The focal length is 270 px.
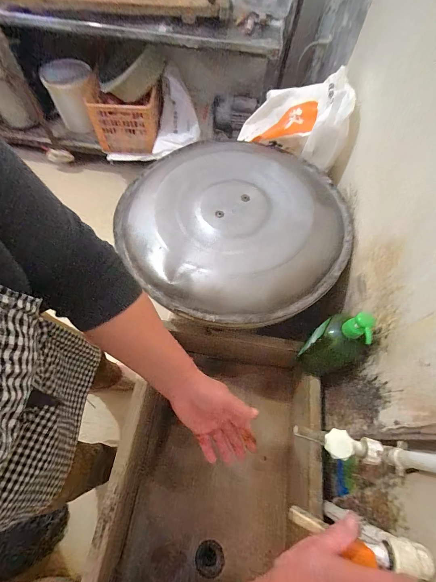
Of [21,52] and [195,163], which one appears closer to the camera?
[195,163]

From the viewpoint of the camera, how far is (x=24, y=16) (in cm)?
120.7

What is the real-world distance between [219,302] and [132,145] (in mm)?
1467

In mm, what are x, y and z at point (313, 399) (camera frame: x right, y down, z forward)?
(250, 284, 716)

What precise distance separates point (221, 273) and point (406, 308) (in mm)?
376

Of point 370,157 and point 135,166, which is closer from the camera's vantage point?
point 370,157

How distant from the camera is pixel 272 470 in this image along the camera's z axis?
30.91 inches

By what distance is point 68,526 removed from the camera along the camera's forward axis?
0.95 meters

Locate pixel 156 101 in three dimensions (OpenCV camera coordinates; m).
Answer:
(-0.380, -1.174, 1.700)

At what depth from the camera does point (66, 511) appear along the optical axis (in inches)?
37.42

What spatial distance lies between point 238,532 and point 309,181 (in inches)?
39.05

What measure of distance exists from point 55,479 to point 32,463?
89 millimetres

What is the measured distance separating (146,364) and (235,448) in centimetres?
19.2

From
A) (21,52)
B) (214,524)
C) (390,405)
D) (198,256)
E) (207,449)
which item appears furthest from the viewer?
(21,52)

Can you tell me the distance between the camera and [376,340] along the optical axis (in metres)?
0.54

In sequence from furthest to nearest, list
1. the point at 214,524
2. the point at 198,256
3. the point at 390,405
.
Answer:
the point at 214,524, the point at 198,256, the point at 390,405

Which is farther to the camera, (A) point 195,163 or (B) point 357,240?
(A) point 195,163

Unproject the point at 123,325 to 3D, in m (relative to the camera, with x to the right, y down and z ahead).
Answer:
(-0.121, 0.045, 0.351)

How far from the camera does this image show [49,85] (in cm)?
157.6

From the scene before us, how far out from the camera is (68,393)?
0.63 metres

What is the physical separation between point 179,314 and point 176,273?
3.88 inches

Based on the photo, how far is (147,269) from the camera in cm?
66.3

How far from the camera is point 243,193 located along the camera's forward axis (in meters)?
0.77
